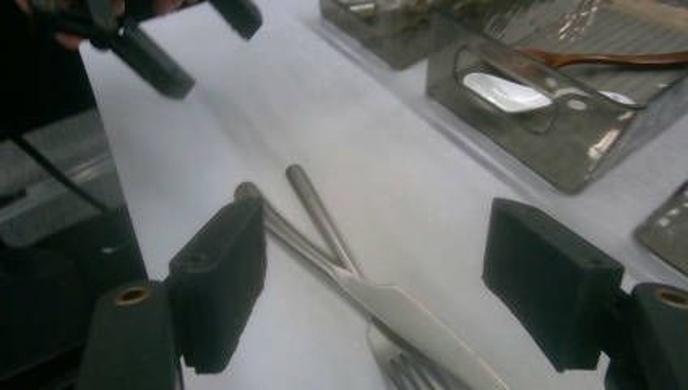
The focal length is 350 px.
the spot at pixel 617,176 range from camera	24.4 cm
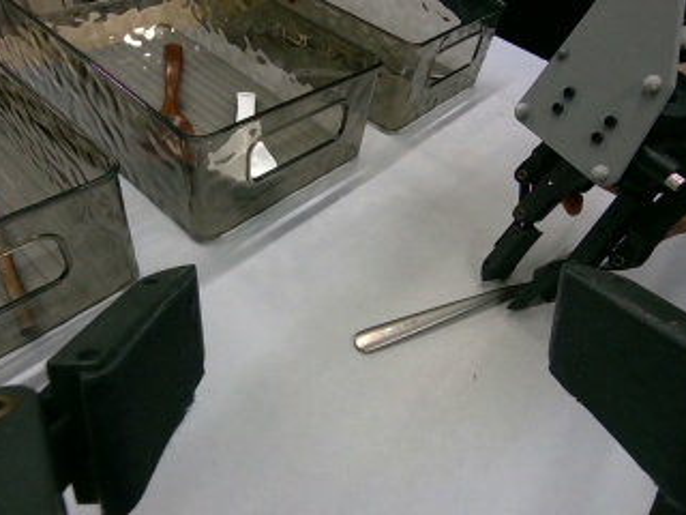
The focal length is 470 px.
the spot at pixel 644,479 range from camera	22.7 cm
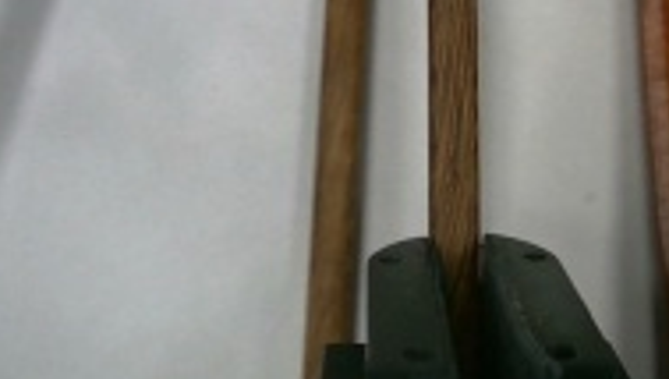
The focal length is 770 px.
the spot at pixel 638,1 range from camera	12.1 cm
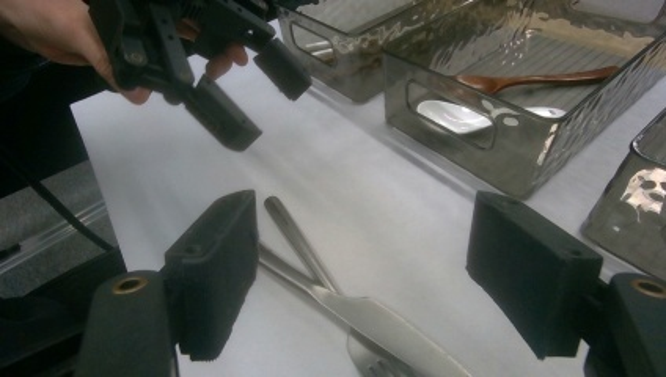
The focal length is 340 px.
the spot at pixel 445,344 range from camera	19.7 cm
